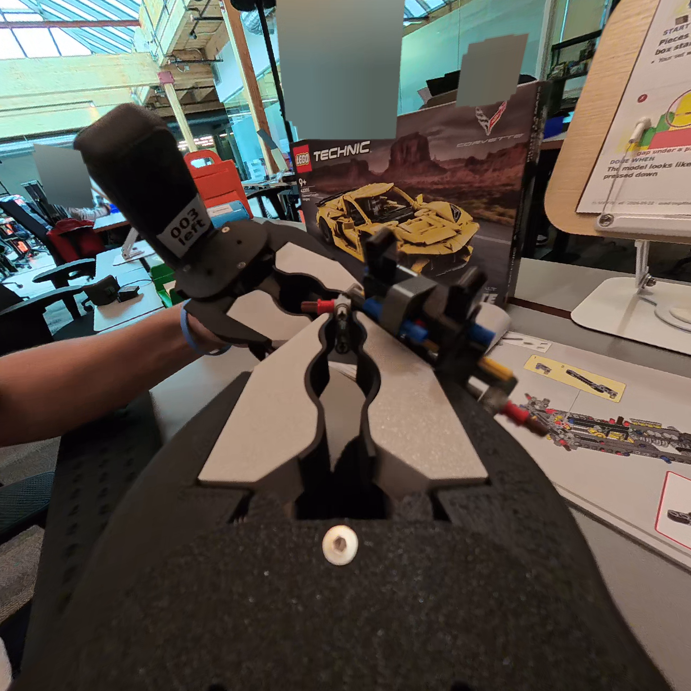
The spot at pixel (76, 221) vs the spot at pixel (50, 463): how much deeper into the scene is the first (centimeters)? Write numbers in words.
one hundred eighteen centimetres

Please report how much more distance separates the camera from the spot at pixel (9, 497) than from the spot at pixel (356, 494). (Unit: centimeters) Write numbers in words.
nine centimetres

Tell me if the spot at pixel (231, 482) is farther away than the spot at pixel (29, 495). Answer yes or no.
no

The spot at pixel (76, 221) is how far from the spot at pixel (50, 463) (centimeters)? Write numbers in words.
two hundred twenty-one centimetres

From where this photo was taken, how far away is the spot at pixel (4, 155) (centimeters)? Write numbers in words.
four hundred fifty-nine centimetres

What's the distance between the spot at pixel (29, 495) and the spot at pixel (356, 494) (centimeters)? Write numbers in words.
forty centimetres

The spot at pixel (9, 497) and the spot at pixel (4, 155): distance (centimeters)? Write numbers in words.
seven hundred thirty-one centimetres

